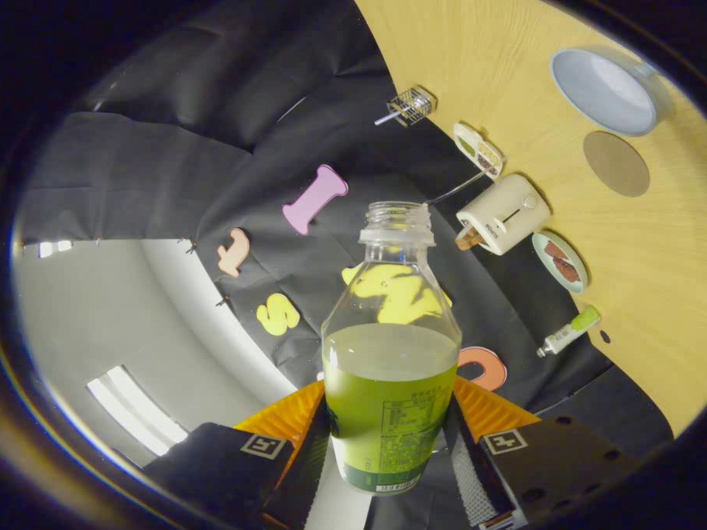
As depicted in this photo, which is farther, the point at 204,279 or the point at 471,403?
the point at 204,279

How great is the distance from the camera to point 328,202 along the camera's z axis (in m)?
0.852

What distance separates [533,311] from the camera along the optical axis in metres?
0.653

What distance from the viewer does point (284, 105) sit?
800 mm

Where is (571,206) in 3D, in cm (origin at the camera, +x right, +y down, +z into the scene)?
(41.5, -13.6, 32.9)

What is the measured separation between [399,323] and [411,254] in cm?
3.2

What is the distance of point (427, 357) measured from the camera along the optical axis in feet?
0.279

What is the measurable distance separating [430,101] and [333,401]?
2.177 ft

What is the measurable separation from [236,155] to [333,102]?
1.632 feet

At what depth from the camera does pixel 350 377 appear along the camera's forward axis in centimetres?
8.8

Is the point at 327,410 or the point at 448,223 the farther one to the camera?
the point at 448,223

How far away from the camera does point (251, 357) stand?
1.224 metres

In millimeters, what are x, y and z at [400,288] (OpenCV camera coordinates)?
(18, 10, 95)

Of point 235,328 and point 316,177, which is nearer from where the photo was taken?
point 316,177

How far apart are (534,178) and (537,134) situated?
0.143 meters

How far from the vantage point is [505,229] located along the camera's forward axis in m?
0.413

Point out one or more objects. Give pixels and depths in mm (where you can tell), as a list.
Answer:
- pale blue cup (606, 93)
- uncapped clear bottle (392, 350)
- small green-capped tube (570, 331): 428 mm
- round brown coaster (616, 164)
- small wire basket (411, 107)
- wooden table (684, 244)

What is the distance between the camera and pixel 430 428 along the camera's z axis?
0.087 meters
